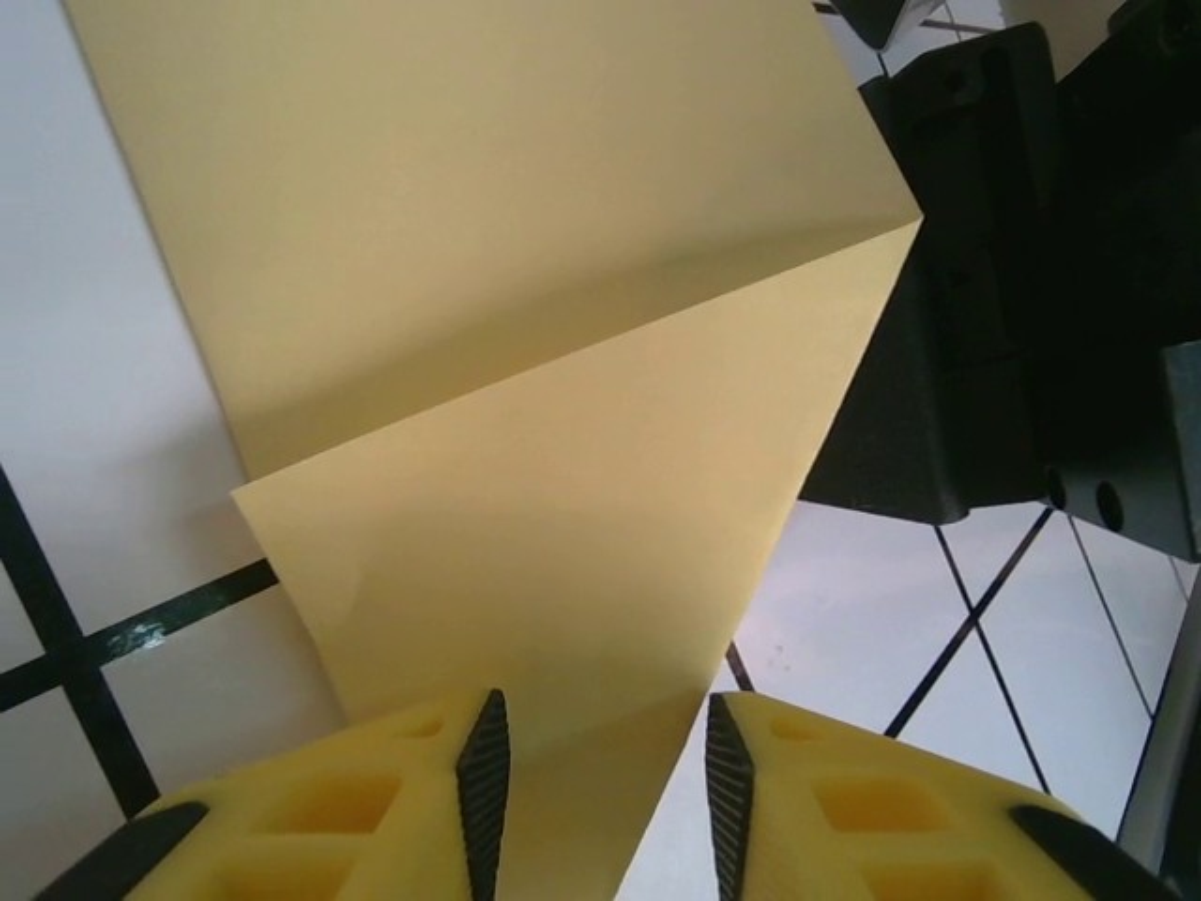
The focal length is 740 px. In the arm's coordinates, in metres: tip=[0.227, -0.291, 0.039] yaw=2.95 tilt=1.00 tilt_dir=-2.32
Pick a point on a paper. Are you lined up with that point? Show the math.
Paper: pixel (535, 271)
Where the gripper would land, going straight down: (576, 724)
Offset right in the picture ≈ -0.016 m
Offset up in the picture ≈ 0.059 m
Picture right, in the arm's axes = (cos(yaw), sin(yaw)) = (cos(2.95), sin(2.95)) = (-0.982, 0.190)
Picture up, in the arm's axes = (-sin(yaw), cos(yaw)) = (-0.190, -0.982)
Move = offset right · picture right + offset up · picture up = -0.016 · (-0.982, 0.190) + 0.059 · (-0.190, -0.982) = (0.005, -0.061) m
Target = tip + move = (0.227, -0.291) + (0.005, -0.061) = (0.232, -0.352) m
Length of the move = √(0.005² + (-0.061)²) = 0.061 m
Lined up (within 0.02 m)? 0.061 ≥ 0.02, so no
